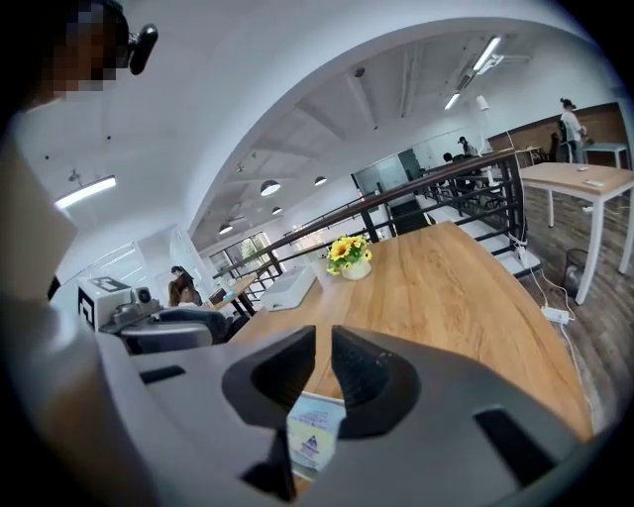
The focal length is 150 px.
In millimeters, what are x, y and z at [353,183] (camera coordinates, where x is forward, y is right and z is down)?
(6096, 1295, -2981)

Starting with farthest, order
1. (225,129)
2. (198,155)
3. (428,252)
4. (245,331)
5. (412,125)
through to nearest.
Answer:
(412,125)
(198,155)
(225,129)
(245,331)
(428,252)

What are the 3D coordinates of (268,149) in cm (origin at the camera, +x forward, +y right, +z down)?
(370.3, -159.2, -301.1)

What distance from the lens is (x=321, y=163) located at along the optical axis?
230.57 inches

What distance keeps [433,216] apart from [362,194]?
350.9 cm

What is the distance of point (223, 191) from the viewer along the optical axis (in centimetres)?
421.0

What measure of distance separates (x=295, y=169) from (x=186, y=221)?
477.9 centimetres

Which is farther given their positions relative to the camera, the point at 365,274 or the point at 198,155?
the point at 198,155

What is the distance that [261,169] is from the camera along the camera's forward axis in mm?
4642

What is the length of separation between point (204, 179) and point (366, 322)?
2.561 m

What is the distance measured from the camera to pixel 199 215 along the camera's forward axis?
88.04 inches

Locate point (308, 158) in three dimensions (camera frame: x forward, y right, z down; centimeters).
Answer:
(534.6, -59.1, -370.5)

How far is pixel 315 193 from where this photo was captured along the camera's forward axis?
672.4 centimetres

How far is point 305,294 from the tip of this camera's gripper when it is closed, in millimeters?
589

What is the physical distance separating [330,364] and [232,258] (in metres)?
6.645

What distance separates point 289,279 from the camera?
70.3 centimetres

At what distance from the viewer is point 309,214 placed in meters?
7.134

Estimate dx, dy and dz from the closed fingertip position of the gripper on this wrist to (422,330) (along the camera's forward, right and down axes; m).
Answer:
(0.154, 0.217, 0.114)

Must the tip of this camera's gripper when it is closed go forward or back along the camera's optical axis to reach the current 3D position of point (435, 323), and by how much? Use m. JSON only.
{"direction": "forward", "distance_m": 0.150}

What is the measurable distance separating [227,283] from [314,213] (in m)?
6.017

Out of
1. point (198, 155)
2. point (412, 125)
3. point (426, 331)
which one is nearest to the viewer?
point (426, 331)

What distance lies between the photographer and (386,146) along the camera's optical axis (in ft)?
16.133

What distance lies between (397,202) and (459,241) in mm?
6330

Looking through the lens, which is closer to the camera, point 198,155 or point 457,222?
point 457,222

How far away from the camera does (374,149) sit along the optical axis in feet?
16.808

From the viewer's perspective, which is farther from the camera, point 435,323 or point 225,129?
point 225,129

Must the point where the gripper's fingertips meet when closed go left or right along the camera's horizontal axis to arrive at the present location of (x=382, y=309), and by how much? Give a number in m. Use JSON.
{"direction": "right", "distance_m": 0.170}
